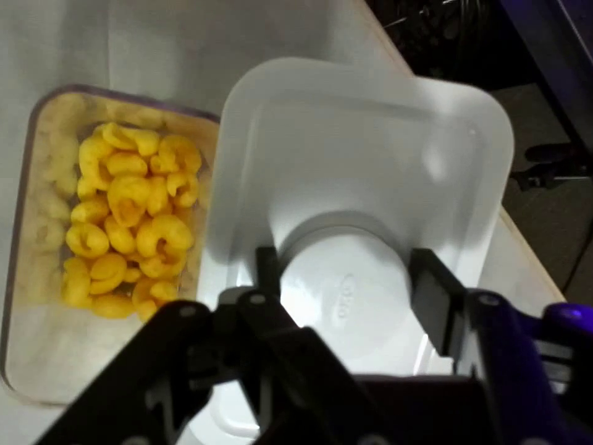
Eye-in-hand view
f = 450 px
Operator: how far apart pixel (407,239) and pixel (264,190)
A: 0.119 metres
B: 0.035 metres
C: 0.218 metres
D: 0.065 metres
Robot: D
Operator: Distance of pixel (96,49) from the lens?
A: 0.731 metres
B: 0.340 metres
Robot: B
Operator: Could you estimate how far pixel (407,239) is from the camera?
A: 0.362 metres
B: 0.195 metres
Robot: B
